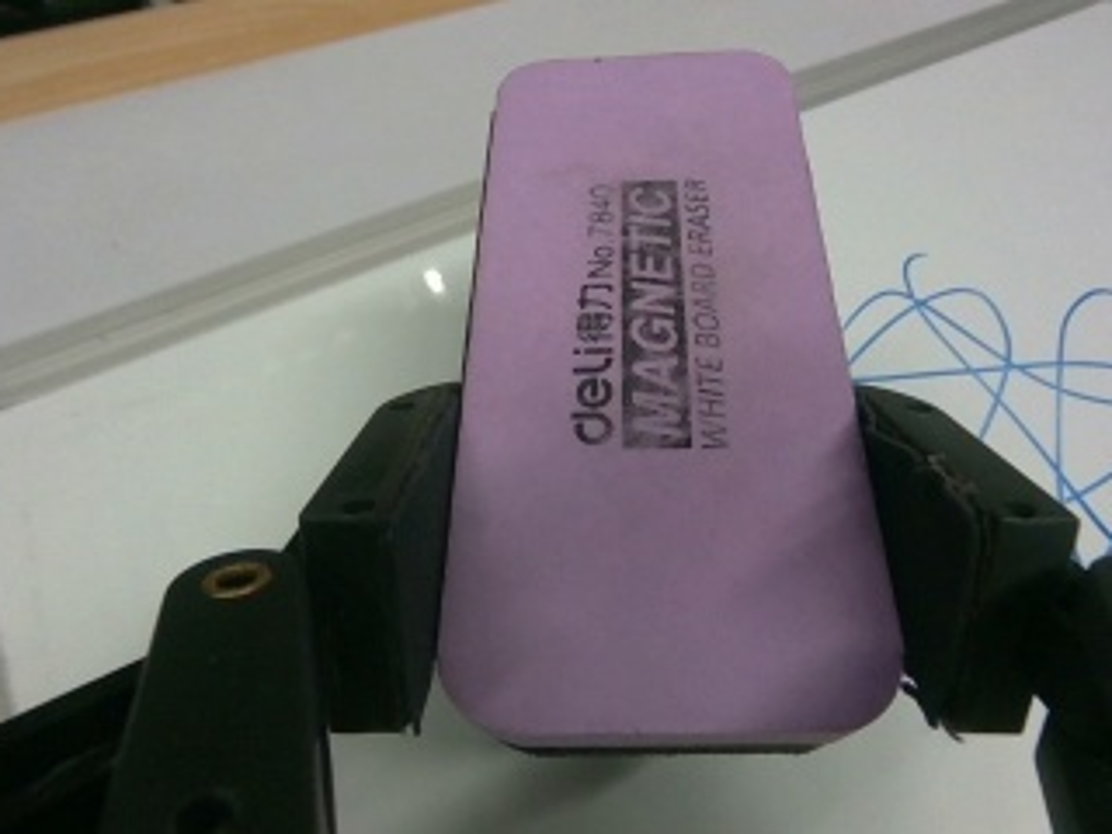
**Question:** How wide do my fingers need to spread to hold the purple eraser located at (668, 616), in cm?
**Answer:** 4.6 centimetres.

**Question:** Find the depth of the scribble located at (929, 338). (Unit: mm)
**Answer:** 190 millimetres.

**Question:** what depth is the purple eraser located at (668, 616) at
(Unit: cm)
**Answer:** 7.8 centimetres.

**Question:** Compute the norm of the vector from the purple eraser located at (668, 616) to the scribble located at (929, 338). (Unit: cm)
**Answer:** 14.3 centimetres.

